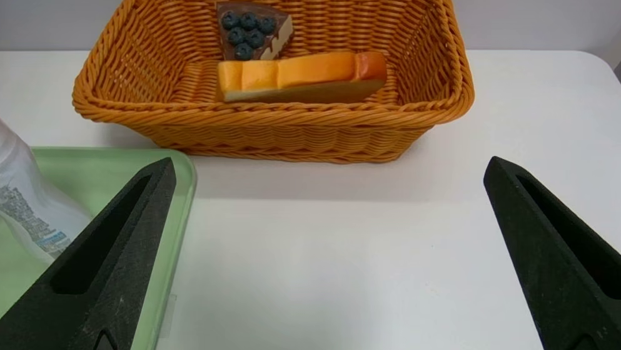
Point (29, 111) or point (20, 141): which one is nearer the camera?
(a) point (20, 141)
(b) point (29, 111)
(a)

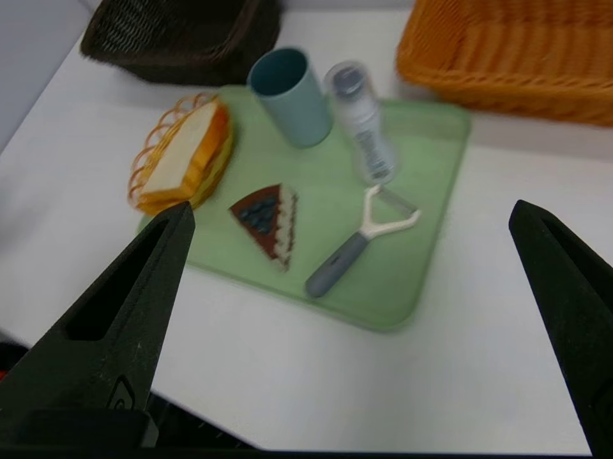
Point (528, 410) or point (539, 168): which one is nearer the camera?
(a) point (539, 168)
(b) point (528, 410)
(b)

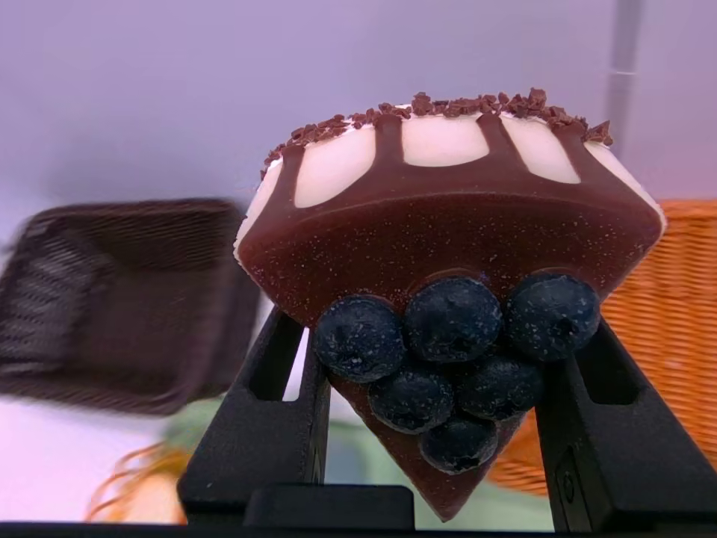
Point (72, 444) or the cake near (449, 223): which one is nearer the camera?
(a) the cake near (449, 223)
(b) point (72, 444)
(a)

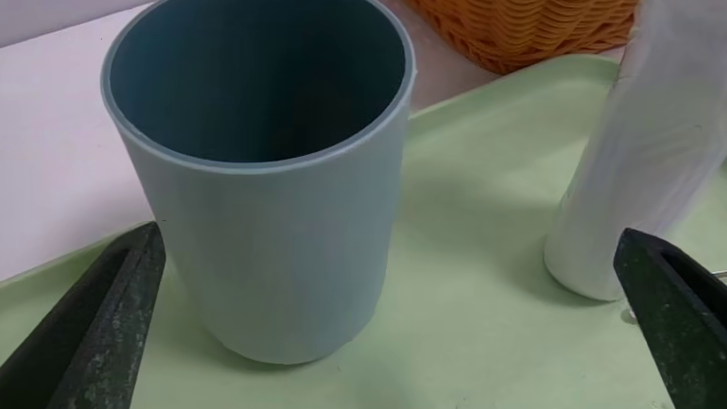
The matte blue-grey cup near (274, 201) or point (722, 332): which one is nearer the camera?
(a) the matte blue-grey cup near (274, 201)
(b) point (722, 332)
(b)

